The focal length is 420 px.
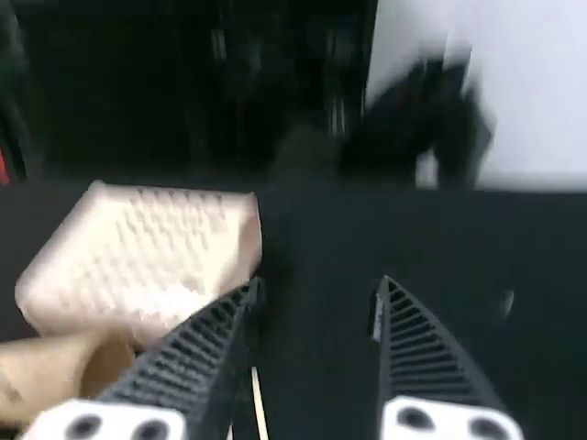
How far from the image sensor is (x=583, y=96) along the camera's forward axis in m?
0.798

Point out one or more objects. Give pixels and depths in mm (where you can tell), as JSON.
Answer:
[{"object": "chopstick", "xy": [259, 403], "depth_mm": 319}, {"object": "cup", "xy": [46, 376], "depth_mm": 259}, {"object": "basket", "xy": [138, 258]}]

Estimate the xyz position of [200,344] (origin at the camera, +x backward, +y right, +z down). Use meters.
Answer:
(-0.096, -0.020, 0.030)

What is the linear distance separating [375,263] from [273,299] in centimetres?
10.0

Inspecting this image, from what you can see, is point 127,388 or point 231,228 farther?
point 231,228

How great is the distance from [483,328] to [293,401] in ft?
0.543

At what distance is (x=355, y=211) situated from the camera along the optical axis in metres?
0.425

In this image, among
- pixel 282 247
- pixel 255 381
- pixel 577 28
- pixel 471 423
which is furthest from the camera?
pixel 577 28

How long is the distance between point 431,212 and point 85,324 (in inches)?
12.82

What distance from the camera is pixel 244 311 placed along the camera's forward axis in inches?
4.36

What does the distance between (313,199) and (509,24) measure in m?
0.681

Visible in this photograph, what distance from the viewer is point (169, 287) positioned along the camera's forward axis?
1.056 ft

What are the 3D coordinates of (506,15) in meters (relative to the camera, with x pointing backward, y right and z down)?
(-0.833, 0.436, -0.398)

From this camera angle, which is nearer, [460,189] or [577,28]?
[460,189]

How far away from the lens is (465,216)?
0.412m

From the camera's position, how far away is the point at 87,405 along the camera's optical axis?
0.077 meters

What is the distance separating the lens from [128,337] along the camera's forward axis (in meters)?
0.318

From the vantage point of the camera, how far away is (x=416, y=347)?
0.095m
